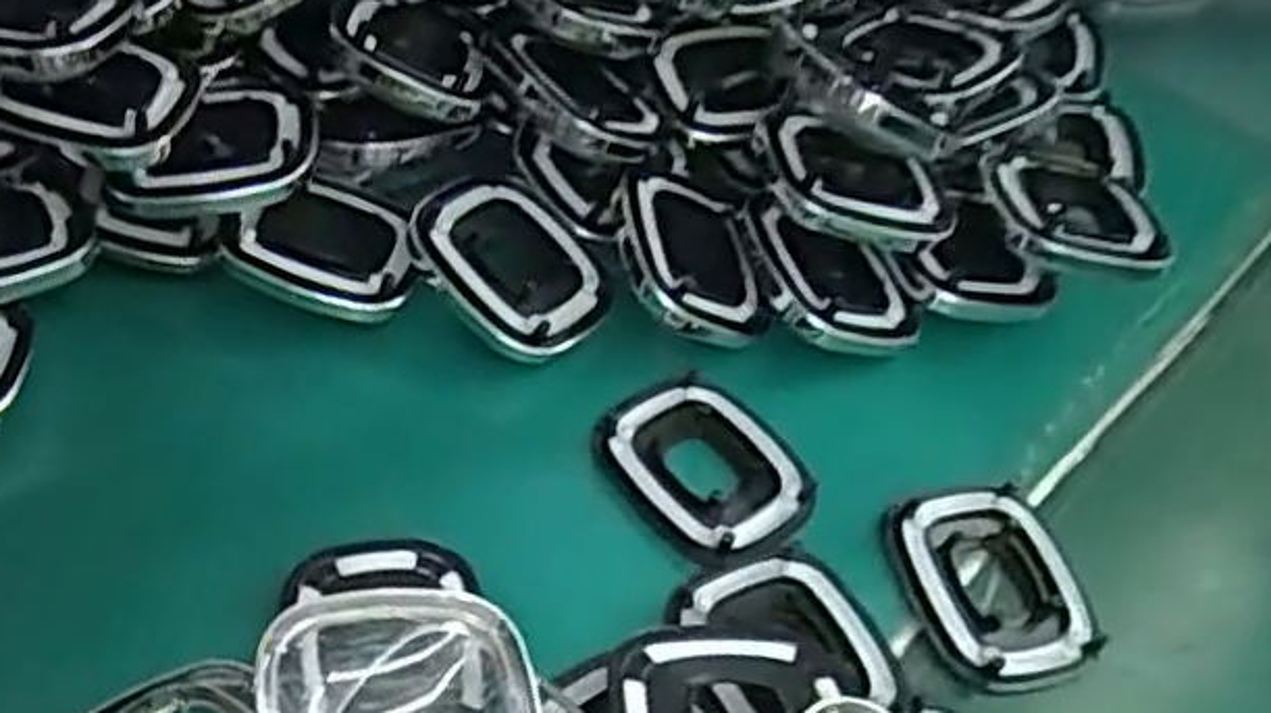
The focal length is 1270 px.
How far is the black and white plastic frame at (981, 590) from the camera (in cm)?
64.2
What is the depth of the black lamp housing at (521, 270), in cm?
72.3
